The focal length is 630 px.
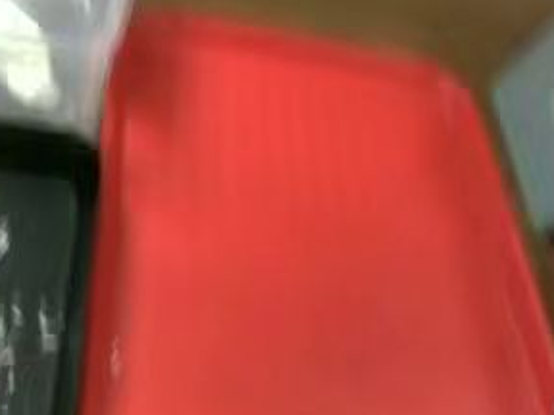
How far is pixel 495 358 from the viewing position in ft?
1.344

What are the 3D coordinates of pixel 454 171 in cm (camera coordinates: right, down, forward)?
(13.7, -2.8, 48.8)

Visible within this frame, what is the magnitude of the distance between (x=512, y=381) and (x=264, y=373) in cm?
16.7

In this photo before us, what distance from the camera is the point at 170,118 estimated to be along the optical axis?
1.380 feet

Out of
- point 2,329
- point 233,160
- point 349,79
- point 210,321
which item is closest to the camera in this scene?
point 2,329

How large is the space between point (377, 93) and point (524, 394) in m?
0.246

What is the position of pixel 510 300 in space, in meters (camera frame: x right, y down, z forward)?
(0.161, 0.064, 0.439)

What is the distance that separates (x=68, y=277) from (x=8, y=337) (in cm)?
4.4

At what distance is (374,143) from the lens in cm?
47.4

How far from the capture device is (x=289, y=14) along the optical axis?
52.1 centimetres

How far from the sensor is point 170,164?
40.1cm

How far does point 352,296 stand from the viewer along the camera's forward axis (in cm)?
39.7

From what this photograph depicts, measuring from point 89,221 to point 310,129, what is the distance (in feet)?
0.597

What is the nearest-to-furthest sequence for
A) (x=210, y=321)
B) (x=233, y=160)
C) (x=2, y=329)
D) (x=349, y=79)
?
(x=2, y=329)
(x=210, y=321)
(x=233, y=160)
(x=349, y=79)

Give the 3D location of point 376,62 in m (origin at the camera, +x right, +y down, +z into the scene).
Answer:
(0.080, -0.119, 0.511)

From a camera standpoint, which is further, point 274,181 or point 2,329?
point 274,181

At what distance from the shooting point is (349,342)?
0.379 metres

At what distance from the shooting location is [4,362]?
0.307 meters

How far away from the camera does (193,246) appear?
37.7cm

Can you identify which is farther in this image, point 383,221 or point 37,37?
point 383,221

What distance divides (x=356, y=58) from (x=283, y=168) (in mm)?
135

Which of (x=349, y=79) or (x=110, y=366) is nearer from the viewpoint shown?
(x=110, y=366)

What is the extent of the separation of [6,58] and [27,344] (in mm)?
169
